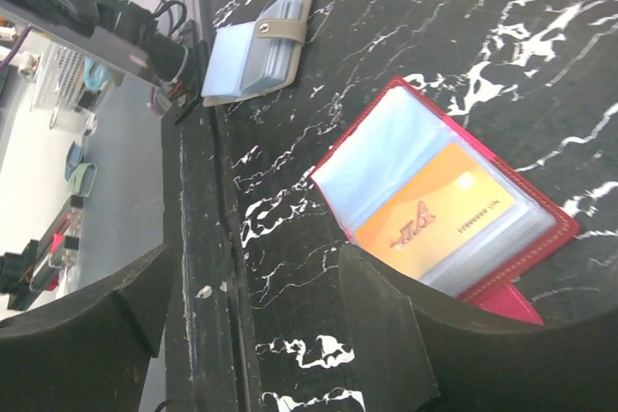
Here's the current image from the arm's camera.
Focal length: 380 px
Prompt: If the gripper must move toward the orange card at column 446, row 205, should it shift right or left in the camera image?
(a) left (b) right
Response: (b)

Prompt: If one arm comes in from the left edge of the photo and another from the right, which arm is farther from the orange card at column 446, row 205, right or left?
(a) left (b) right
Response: (a)

